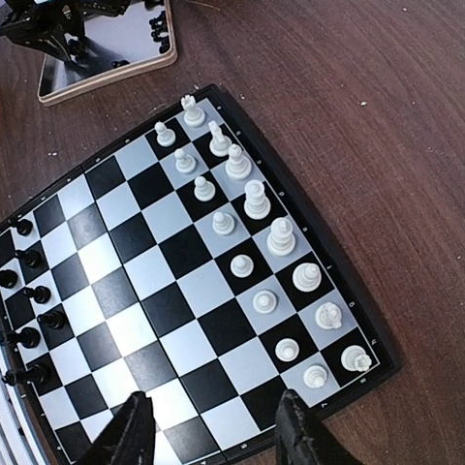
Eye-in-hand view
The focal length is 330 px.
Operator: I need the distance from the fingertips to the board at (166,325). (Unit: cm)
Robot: ~14.2 cm.
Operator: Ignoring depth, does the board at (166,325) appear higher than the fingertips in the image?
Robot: Yes.
